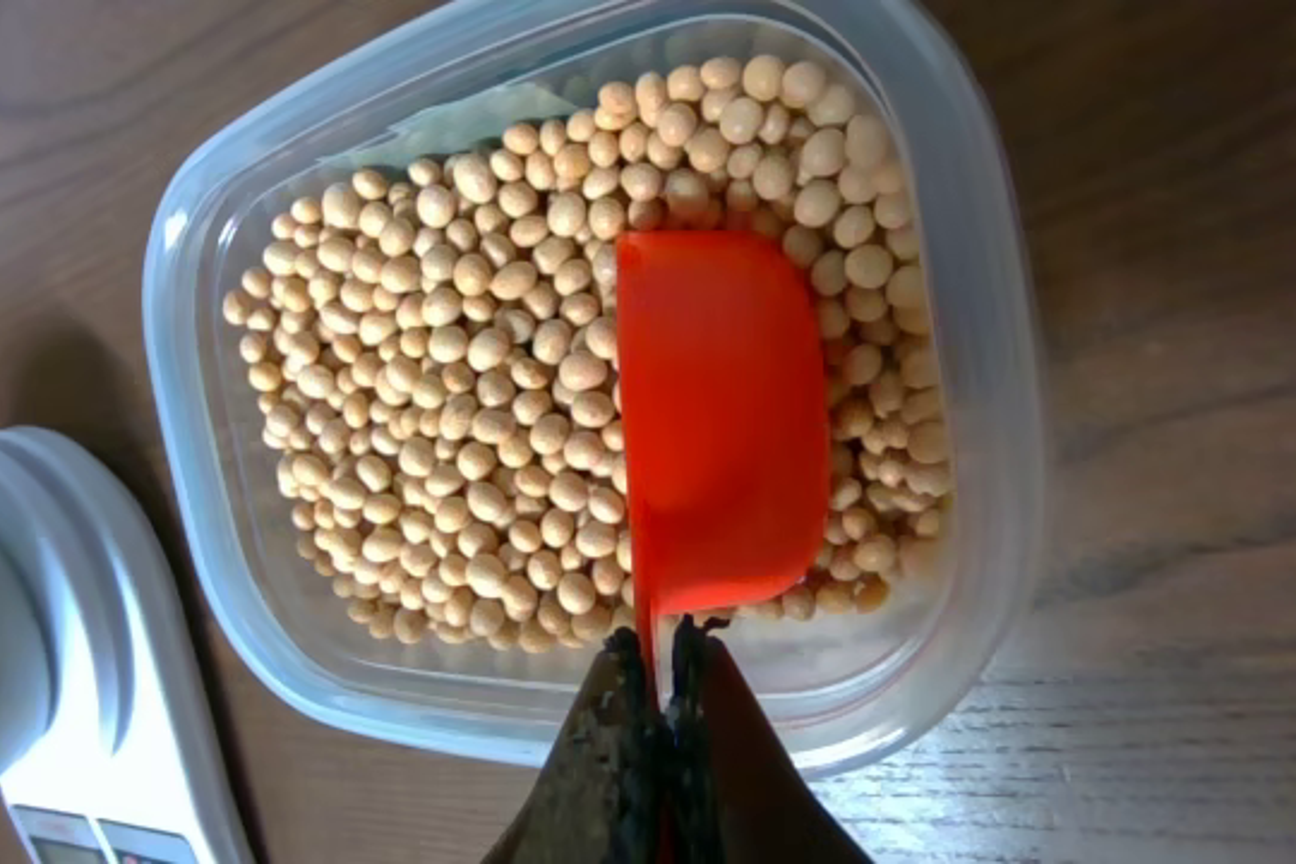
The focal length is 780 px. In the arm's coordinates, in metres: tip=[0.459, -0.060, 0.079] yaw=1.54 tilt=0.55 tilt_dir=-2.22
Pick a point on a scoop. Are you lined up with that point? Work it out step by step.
Scoop: pixel (723, 387)
Spot straight below the gripper: (831, 535)
Gap right in the picture ≈ 0.002 m
Gap up in the picture ≈ 0.039 m
Picture right, in the arm's axes = (cos(yaw), sin(yaw)) = (cos(1.54), sin(1.54)) = (0.031, 1.000)
Picture up, in the arm's axes = (-sin(yaw), cos(yaw)) = (-1.000, 0.031)
Move = gap right × picture right + gap up × picture up = 0.002 × (0.031, 1.000) + 0.039 × (-1.000, 0.031) = (-0.039, 0.003) m
New position = tip + move = (0.459, -0.060) + (-0.039, 0.003) = (0.420, -0.057) m
Distance to move = √((-0.039)² + 0.003²) = 0.039 m
Lined up (within 0.02 m)? 0.039 ≥ 0.02, so no
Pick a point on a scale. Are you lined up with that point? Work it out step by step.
Scale: pixel (114, 788)
Spot straight below the gripper: (831, 535)
Gap right in the picture ≈ -0.276 m
Gap up in the picture ≈ -0.134 m
Picture right, in the arm's axes = (cos(yaw), sin(yaw)) = (cos(1.54), sin(1.54)) = (0.031, 1.000)
Picture up, in the arm's axes = (-sin(yaw), cos(yaw)) = (-1.000, 0.031)
Move = gap right × picture right + gap up × picture up = -0.276 × (0.031, 1.000) + (-0.134) × (-1.000, 0.031) = (0.125, -0.280) m
New position = tip + move = (0.459, -0.060) + (0.125, -0.280) = (0.584, -0.340) m
Distance to move = √(0.125² + (-0.280)²) = 0.307 m
Lined up (within 0.02 m)? 0.307 ≥ 0.02, so no
